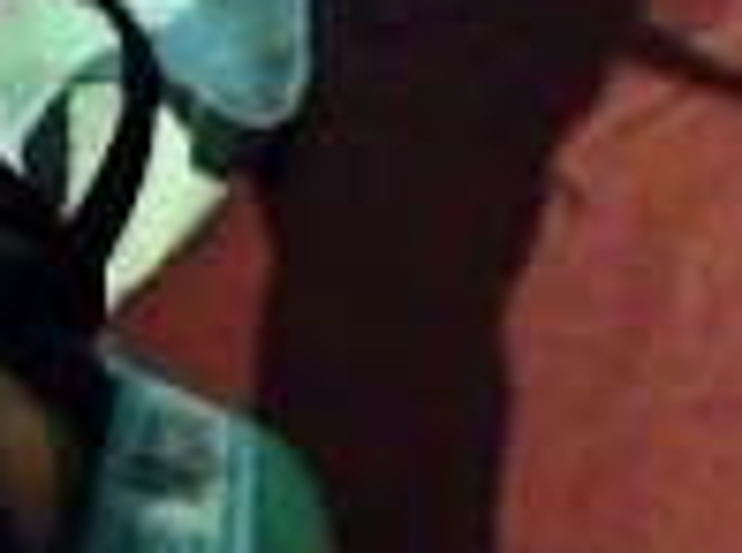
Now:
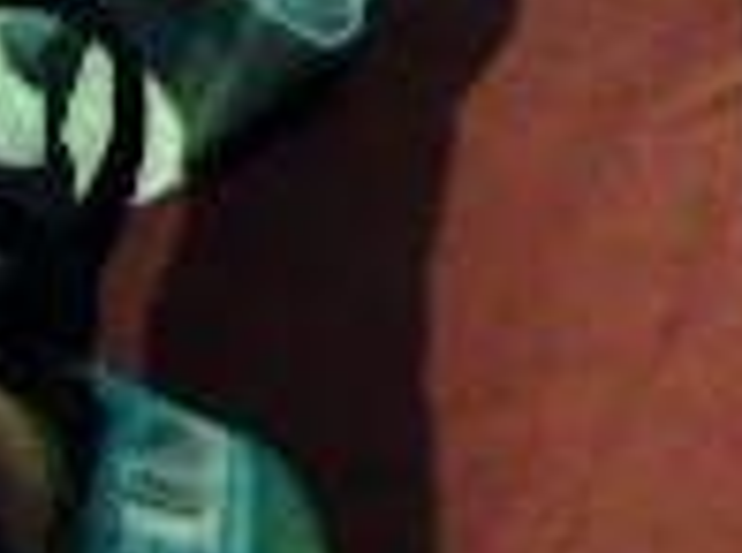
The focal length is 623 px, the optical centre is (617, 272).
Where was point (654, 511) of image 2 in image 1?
out of view
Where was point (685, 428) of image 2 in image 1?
[664, 486]
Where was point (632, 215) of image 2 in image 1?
[576, 251]
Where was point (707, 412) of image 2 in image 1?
[689, 465]
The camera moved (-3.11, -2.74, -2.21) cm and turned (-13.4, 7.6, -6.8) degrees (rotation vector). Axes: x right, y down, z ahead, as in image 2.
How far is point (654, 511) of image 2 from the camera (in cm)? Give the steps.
Same point in image 1: out of view, so can't triangulate
Depth ~ 17.3 cm
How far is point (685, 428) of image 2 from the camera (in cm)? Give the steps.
Same point in image 1: (664, 486)
Lens distortion: too large to triangulate
Depth ~ 17.1 cm
